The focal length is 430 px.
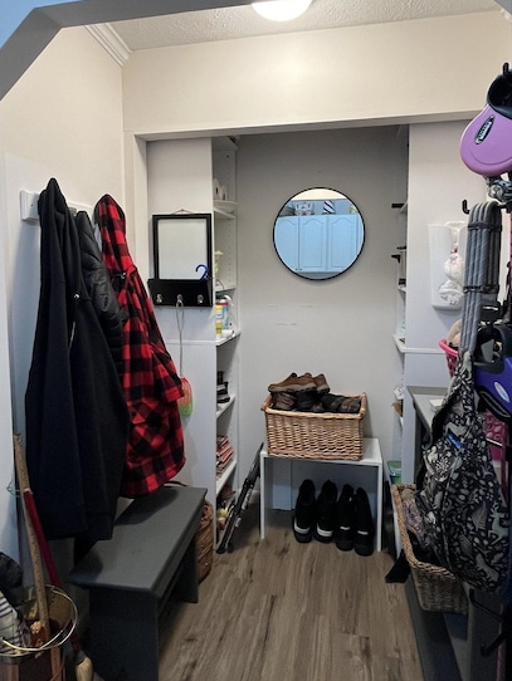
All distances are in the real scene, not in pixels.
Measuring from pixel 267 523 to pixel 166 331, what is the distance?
127 cm

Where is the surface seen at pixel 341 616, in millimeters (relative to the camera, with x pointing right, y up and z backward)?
(366, -1155, -1938)

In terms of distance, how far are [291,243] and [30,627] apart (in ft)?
6.47

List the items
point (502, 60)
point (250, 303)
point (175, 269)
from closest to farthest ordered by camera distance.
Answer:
point (502, 60)
point (175, 269)
point (250, 303)

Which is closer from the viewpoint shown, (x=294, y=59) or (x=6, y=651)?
(x=6, y=651)

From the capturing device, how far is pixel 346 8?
5.16 feet

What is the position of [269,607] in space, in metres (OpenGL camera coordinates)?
(0.06, -1.15, -1.99)

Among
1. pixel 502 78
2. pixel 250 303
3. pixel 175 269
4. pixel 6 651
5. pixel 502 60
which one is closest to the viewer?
pixel 502 78

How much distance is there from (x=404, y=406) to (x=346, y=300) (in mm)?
677

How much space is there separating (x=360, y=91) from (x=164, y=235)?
3.70 feet

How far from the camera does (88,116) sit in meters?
1.70

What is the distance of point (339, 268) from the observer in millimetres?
2409

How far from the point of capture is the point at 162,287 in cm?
217

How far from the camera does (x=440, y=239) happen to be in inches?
73.7

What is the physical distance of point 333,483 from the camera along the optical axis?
8.63ft

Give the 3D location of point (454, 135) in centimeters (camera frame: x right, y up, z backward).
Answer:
(90, 94, -185)

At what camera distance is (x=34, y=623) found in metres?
1.28

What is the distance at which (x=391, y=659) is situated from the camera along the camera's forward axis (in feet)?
5.70

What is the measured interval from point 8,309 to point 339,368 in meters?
1.75

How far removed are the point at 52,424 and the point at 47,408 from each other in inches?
1.9

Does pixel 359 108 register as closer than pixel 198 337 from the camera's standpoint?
Yes

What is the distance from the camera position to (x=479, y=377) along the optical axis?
70cm

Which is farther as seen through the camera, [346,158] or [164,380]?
[346,158]
